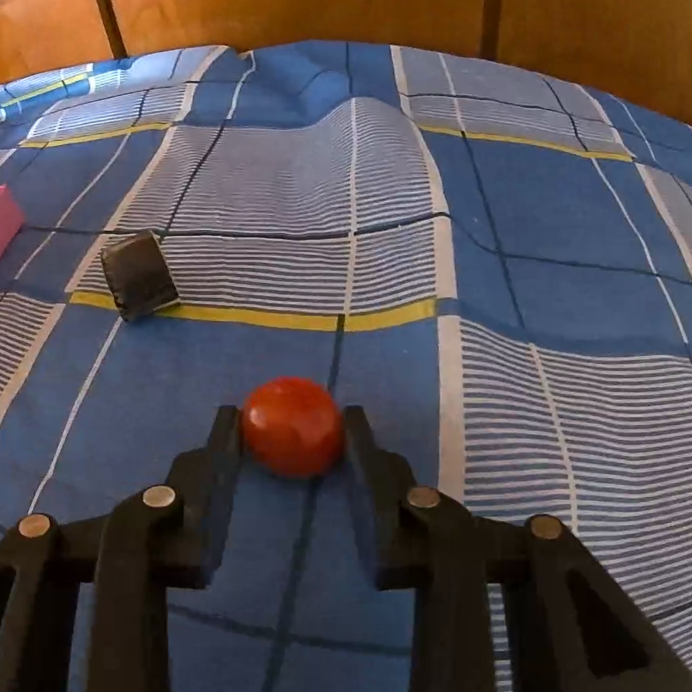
How broad is the small red fruit at (292,425) (inches)?
1.1 inches
Distance of the small red fruit at (292,425) from the lens (inches)?
4.2 inches
